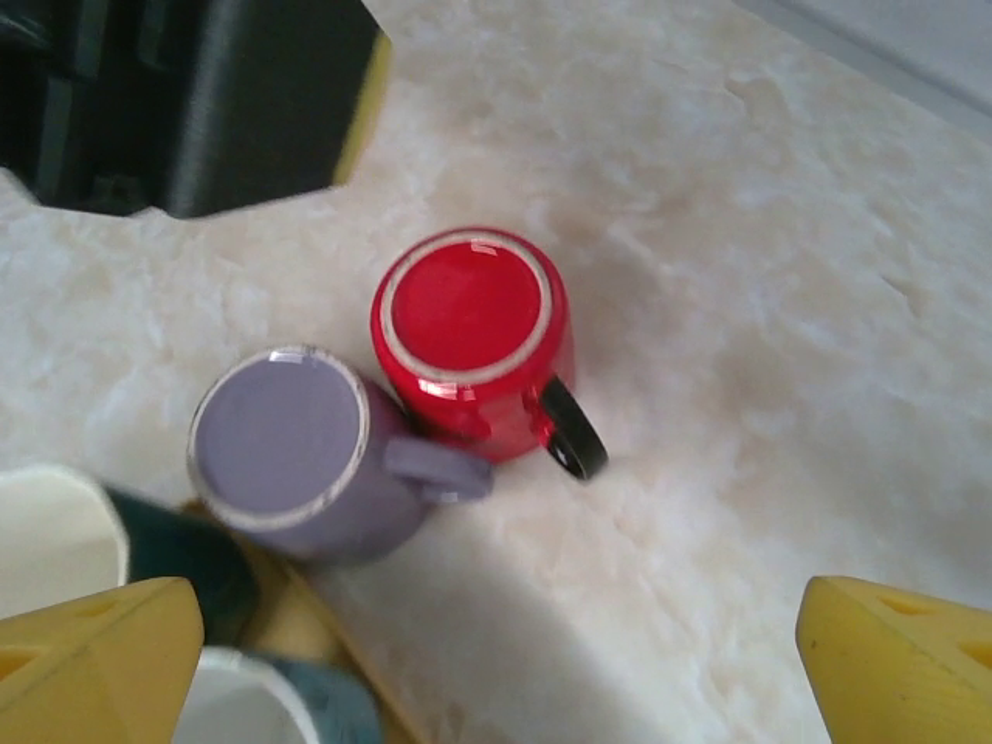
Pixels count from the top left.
[request] So if I just push forward from here, do I pass within 1 inch of the red mug located at (470, 309)?
[reply] yes
[request] How far must the end effector move forward until its tips are level with the lilac mug located at (304, 458)?
[reply] 4.9 inches
[request] does the gripper need to shift left to line up with the lilac mug located at (304, 458)
[reply] yes
[request] Project the fingertip-to-red mug located at (470, 309) vector onto the approach axis: how long is it?
[reply] 6.5 inches
